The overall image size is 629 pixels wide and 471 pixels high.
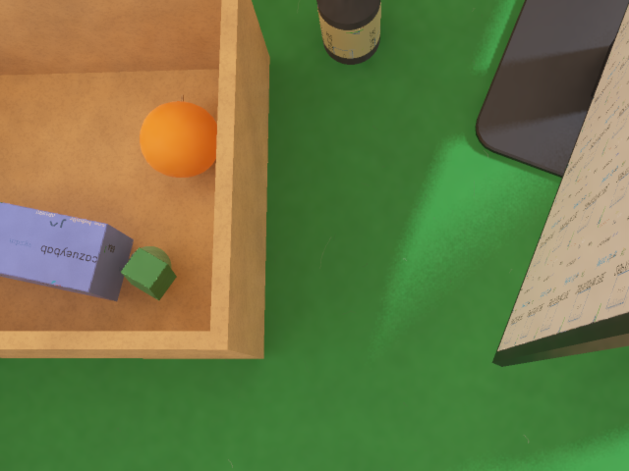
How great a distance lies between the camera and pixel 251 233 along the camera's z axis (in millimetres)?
624

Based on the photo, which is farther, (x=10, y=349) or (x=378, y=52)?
(x=378, y=52)

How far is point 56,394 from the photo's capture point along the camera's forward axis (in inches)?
27.37

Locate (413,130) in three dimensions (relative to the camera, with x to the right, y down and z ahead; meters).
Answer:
(0.096, -0.102, 0.719)

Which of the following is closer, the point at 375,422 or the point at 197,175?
the point at 375,422

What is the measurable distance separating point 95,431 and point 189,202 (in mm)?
230

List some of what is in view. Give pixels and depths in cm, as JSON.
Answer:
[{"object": "block", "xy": [148, 274], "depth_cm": 63.1}]

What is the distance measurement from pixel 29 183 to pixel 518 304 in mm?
484

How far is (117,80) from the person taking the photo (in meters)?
0.75

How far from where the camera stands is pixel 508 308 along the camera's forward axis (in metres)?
0.68

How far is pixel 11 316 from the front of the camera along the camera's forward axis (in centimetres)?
71.1

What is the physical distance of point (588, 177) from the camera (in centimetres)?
46.9

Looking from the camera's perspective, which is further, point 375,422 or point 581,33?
point 581,33

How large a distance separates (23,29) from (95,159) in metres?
0.14

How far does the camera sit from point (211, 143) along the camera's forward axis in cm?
67.6

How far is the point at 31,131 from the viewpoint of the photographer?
74.8cm

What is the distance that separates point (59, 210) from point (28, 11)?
0.19 metres

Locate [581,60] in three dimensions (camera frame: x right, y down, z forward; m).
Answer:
(0.255, -0.167, 0.708)
